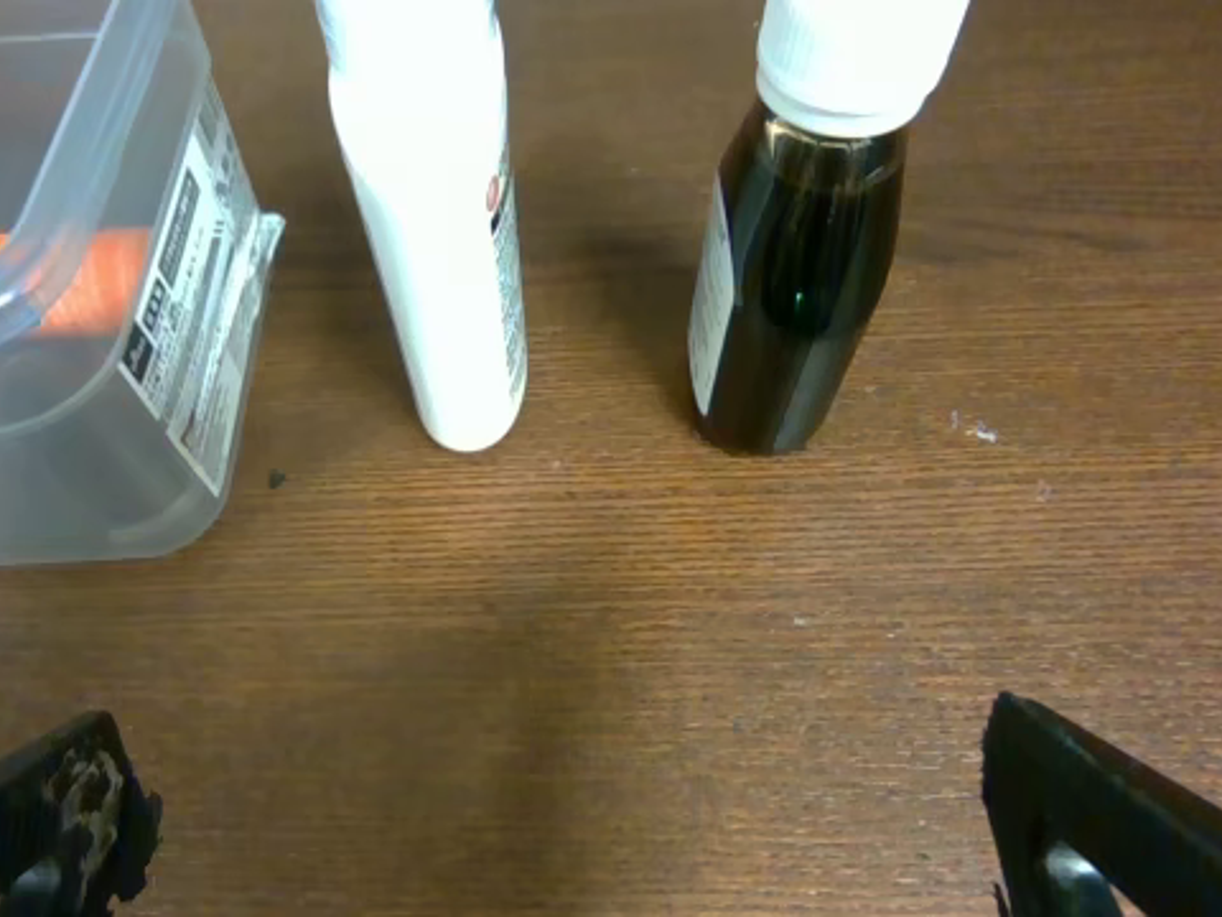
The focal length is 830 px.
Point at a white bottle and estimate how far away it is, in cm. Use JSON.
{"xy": [418, 75], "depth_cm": 12.9}
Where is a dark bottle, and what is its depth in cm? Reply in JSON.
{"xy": [810, 177], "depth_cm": 14.5}
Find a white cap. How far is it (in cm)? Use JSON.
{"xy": [854, 52], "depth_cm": 12.6}
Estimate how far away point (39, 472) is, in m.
0.161
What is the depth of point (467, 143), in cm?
13.9
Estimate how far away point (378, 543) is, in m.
0.206
